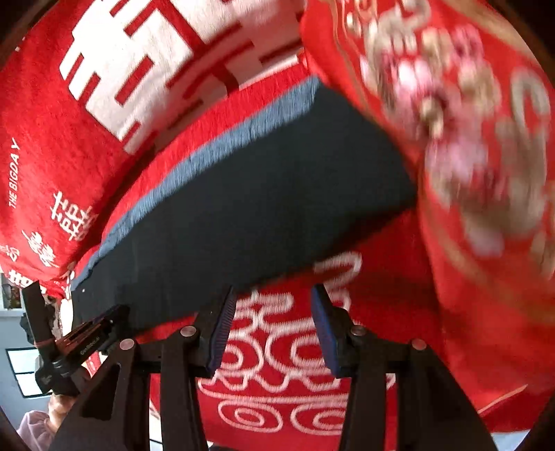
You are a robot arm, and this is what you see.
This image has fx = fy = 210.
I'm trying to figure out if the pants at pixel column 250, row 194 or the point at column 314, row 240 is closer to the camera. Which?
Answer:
the point at column 314, row 240
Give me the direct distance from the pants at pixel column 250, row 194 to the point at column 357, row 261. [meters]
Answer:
around 0.100 metres
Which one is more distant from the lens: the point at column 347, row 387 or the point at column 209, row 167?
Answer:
the point at column 209, row 167
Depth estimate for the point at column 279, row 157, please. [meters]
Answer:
around 0.166 metres
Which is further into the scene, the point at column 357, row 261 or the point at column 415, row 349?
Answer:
the point at column 357, row 261
